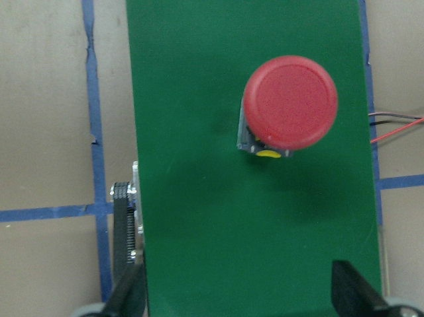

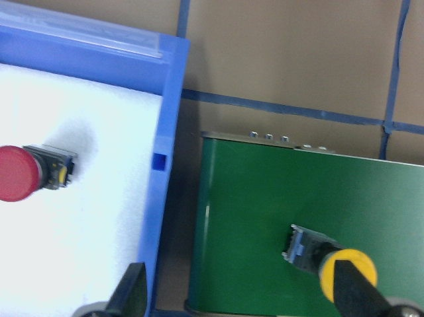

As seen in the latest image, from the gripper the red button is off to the left.
